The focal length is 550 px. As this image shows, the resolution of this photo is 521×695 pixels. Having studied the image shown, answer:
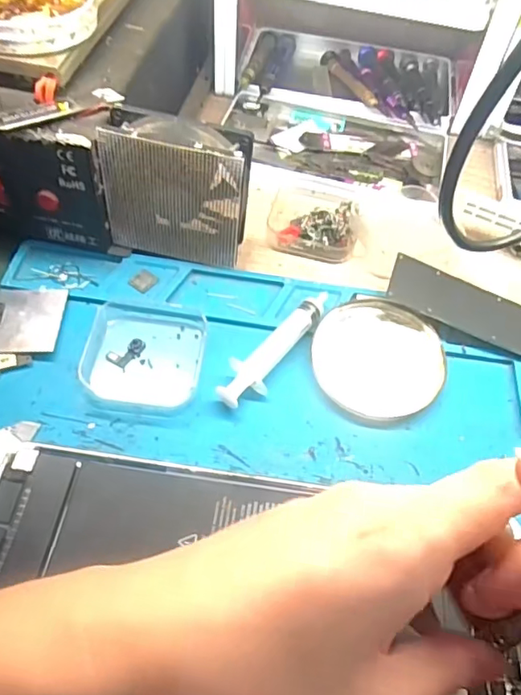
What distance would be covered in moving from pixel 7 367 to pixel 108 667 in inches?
7.67

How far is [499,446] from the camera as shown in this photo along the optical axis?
0.291 metres

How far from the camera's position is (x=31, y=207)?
0.324 m

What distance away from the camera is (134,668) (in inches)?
5.69

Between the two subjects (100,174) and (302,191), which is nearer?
(100,174)

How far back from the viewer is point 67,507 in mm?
253

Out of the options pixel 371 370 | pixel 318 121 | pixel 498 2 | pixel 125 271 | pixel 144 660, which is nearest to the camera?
pixel 144 660

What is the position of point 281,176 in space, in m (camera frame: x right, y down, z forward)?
(0.015, -0.129, 0.414)

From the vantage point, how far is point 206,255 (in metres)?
0.348

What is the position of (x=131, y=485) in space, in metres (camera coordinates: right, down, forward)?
(-0.062, 0.066, 0.262)

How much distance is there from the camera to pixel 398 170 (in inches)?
16.68

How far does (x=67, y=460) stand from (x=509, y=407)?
238 mm

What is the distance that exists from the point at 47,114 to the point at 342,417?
0.222 meters

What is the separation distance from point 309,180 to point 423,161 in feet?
0.313

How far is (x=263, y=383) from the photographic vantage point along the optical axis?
297mm

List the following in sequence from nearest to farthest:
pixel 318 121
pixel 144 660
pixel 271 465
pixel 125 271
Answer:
1. pixel 144 660
2. pixel 271 465
3. pixel 125 271
4. pixel 318 121

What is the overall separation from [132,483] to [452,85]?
42.6cm

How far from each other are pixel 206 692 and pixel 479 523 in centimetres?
9.0

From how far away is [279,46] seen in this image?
0.501m

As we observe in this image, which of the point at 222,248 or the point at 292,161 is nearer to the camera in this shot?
the point at 222,248

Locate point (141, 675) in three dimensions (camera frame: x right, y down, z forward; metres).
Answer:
(-0.031, 0.086, 0.144)

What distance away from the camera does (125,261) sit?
1.121 feet
